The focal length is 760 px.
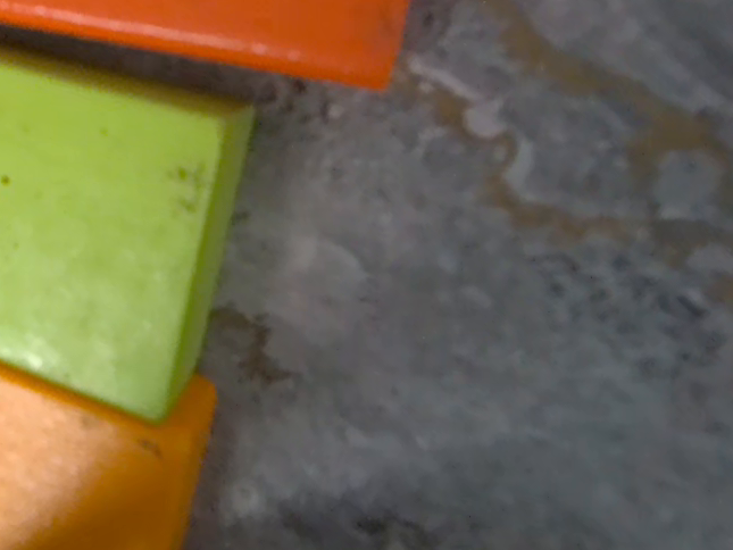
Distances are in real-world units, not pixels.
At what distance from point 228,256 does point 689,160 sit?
0.04 metres

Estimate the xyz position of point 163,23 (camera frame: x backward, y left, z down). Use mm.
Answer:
(-64, 17, -20)

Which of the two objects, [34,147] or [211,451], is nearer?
[34,147]

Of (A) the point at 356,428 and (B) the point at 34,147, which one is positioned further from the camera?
(A) the point at 356,428

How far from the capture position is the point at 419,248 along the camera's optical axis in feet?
0.28

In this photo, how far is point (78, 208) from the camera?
7.0cm

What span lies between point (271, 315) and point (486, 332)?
22 millimetres

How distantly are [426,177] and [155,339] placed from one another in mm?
31

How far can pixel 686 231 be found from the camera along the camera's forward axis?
8.3 centimetres

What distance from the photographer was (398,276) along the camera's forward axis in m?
0.09

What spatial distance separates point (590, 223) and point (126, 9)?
0.05m

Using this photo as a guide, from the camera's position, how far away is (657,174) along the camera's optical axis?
3.22 inches

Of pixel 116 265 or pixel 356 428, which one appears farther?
pixel 356 428

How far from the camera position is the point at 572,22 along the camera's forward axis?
3.07 inches

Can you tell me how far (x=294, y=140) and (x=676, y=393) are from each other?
0.138 ft

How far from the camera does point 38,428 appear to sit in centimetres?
7.7

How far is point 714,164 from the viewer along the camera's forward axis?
0.08m

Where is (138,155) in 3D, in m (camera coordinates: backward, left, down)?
(-0.068, 0.021, -0.010)

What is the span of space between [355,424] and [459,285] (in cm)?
1.9

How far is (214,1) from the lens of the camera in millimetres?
63

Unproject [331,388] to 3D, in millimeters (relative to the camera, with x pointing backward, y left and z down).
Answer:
(-90, 5, 12)
